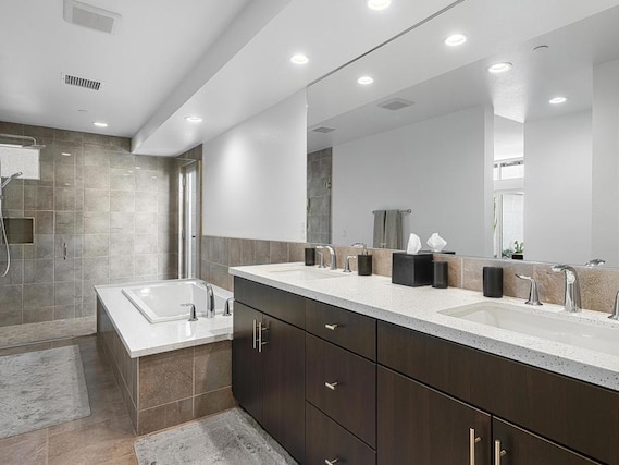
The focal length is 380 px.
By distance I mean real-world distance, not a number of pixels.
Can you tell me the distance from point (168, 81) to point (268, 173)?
1125 mm

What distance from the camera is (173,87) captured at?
134 inches

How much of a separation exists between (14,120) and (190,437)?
4.36 meters

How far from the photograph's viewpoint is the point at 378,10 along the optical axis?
1.72 m

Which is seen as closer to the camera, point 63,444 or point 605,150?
point 605,150

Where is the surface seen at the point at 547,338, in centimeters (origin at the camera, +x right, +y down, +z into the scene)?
(78, 35, 124)

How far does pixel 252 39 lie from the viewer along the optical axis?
2029 millimetres

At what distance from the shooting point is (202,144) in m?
4.75

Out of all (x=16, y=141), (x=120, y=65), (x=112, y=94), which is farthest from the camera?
(x=16, y=141)

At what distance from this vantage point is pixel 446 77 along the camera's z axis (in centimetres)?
184

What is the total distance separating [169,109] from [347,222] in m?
2.18

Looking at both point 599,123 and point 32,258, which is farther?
point 32,258

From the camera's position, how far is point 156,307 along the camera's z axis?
417 centimetres

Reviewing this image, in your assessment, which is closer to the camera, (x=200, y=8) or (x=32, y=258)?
(x=200, y=8)

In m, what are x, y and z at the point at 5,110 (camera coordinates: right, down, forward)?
(-3.22, -1.29, 4.19)

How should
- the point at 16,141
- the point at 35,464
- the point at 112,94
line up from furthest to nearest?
1. the point at 16,141
2. the point at 112,94
3. the point at 35,464

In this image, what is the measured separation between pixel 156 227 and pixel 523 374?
4.87 m

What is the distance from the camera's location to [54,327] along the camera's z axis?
446 centimetres

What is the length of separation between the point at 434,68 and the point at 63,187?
4.46 m

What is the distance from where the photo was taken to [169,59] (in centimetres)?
284

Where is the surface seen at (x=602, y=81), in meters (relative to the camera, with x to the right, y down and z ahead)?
(1.01, -0.52, 1.30)

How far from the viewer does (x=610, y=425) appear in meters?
0.75

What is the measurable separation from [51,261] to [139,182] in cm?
137
